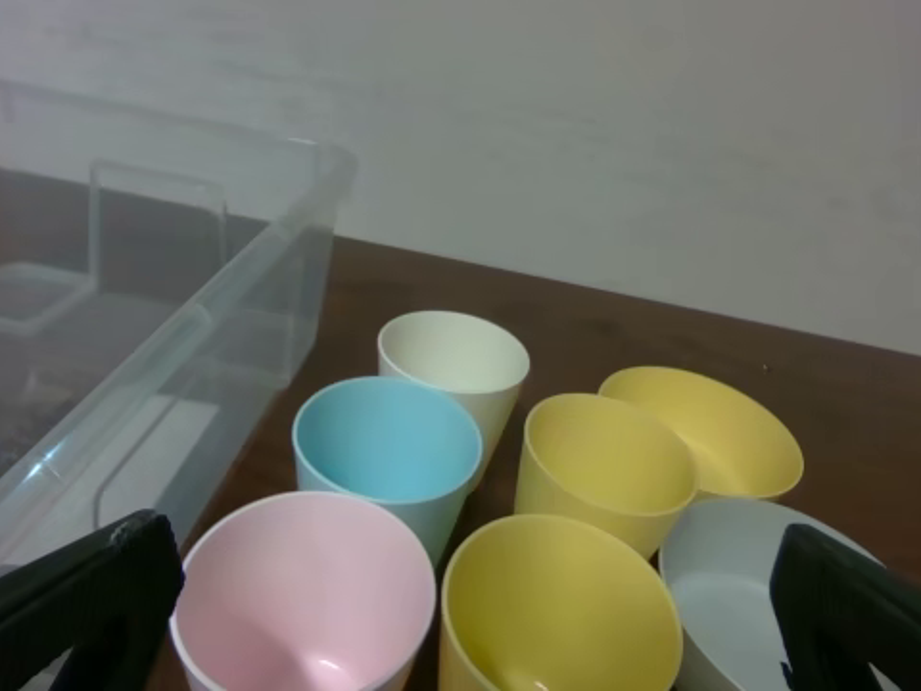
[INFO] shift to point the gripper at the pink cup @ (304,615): Left by 6.3cm / down by 12.4cm
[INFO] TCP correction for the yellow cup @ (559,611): Right by 3.5cm / down by 12.3cm
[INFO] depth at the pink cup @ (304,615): 23.9cm
